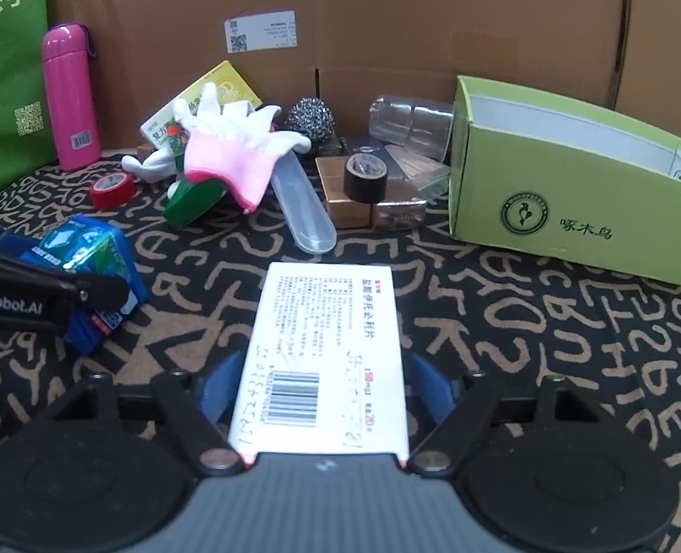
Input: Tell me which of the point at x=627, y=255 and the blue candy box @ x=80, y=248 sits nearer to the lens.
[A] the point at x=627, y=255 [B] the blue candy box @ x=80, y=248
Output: B
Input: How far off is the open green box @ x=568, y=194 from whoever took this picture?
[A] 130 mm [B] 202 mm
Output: B
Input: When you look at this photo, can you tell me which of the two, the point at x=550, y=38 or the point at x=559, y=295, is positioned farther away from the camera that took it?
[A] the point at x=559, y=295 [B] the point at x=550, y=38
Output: B
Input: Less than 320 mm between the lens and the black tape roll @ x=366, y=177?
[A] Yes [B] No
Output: A
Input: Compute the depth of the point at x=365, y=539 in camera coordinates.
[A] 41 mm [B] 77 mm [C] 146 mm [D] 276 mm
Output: A
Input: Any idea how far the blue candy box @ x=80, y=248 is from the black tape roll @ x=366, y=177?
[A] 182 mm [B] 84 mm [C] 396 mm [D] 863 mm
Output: A
